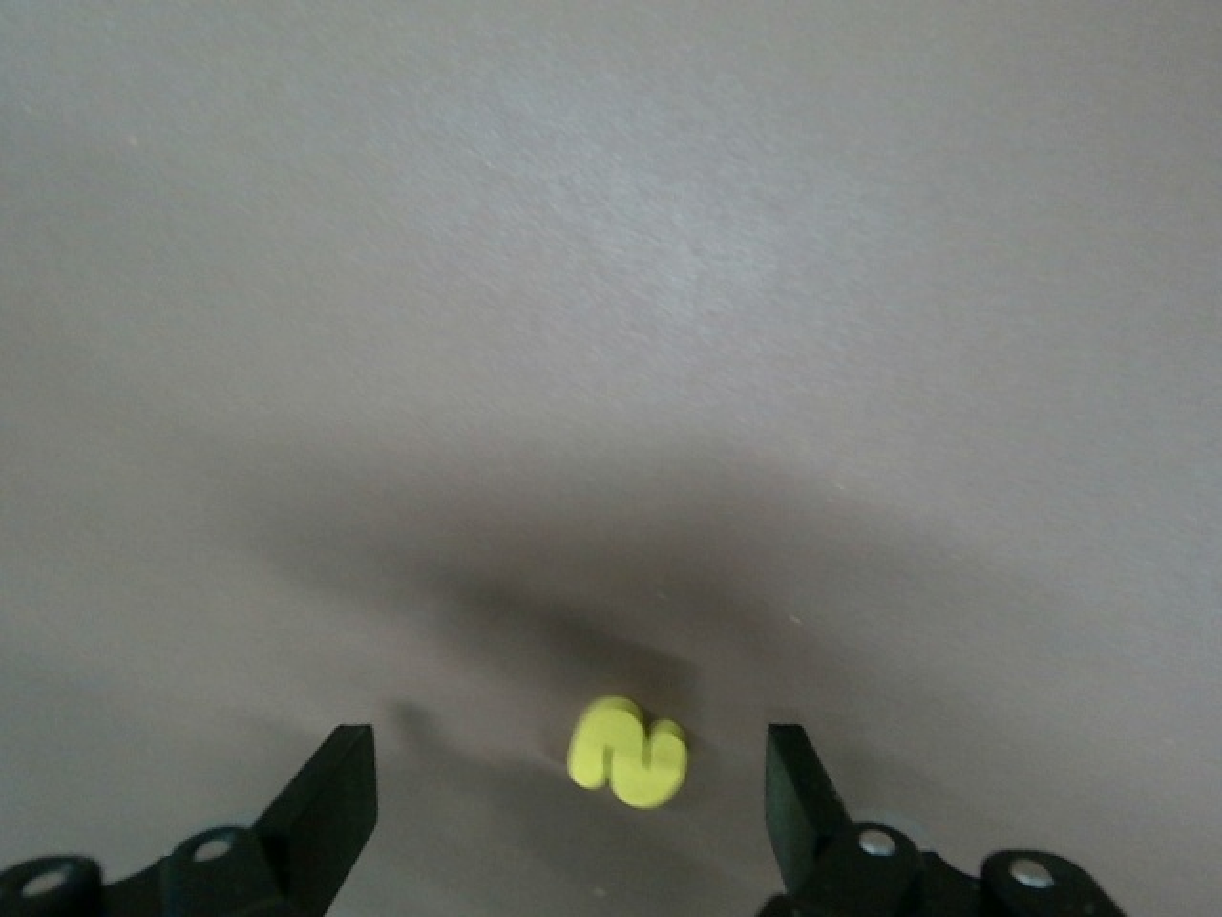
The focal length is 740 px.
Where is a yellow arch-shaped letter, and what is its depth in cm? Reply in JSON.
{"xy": [613, 749], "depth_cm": 16.2}
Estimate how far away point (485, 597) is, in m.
0.165
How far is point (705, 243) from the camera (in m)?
0.155
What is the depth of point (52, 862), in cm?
10.1
